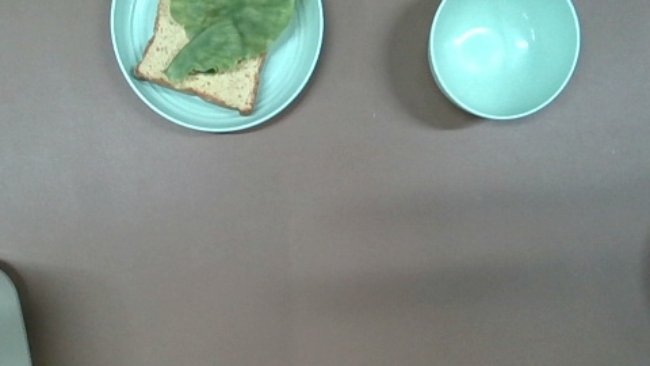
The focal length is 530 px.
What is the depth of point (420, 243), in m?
0.539
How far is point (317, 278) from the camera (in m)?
0.542
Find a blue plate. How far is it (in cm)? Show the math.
Position in the image: (293, 57)
Endpoints: (111, 22), (322, 22)
Size in pixels = 322 − 111 = 211 px
Physical size ≈ 19.8 cm
Depth = focal length × physical size / size in pixels = 530 × 19.8 / 211 = 49.7 cm
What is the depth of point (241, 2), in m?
0.481
